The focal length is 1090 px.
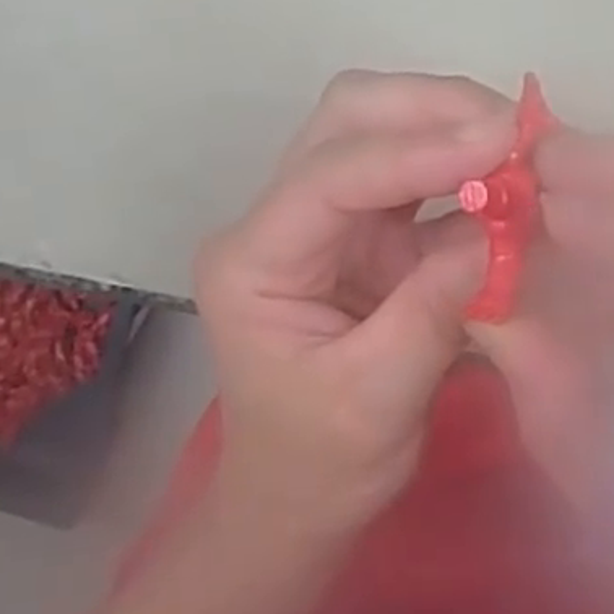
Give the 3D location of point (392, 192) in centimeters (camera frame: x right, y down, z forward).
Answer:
(1.7, -2.3, 22.2)

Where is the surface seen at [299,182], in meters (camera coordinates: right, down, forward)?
(-0.002, -0.026, 0.232)

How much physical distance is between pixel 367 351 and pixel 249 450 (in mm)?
44

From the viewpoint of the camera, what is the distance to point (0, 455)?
44.65 inches

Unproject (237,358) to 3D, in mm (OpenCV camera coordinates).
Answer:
(-16, 11, 253)

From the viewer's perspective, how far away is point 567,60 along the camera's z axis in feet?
1.113

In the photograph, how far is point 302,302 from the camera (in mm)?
250

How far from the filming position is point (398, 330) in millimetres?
241

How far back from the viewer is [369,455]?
0.243 metres

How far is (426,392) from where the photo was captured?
24.1cm

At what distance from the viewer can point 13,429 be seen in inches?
44.30

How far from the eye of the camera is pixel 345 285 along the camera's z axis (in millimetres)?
270

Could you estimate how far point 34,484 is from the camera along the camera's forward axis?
1.150m
